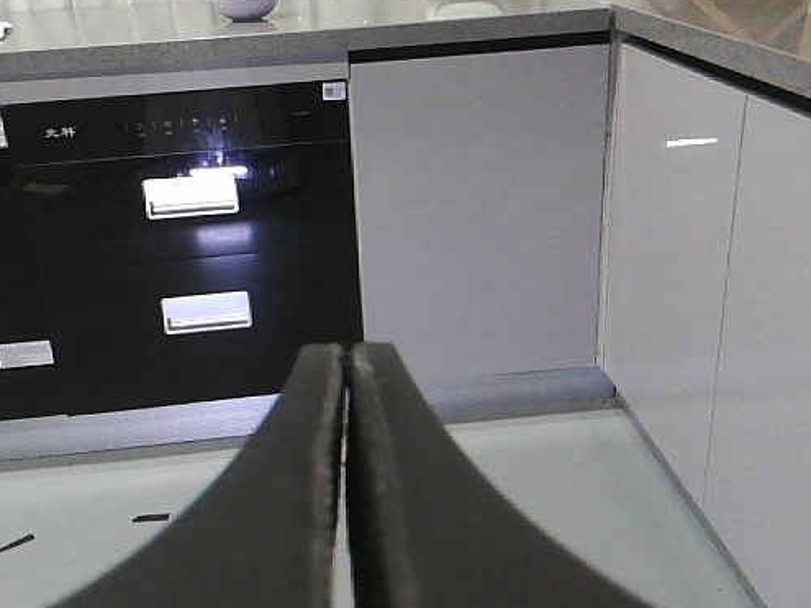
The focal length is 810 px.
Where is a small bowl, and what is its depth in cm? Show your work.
Position in the image: (243, 0)
Opposite edges: (212, 2), (276, 2)
Apparent span = 276 − 212 = 64 px
Real span ≈ 11.6 cm
Distance = focal length × real span ÷ apparent span = 810 × 11.6 ÷ 64 = 146.8 cm
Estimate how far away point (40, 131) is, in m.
1.395
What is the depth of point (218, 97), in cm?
139.7
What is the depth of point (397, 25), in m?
1.359
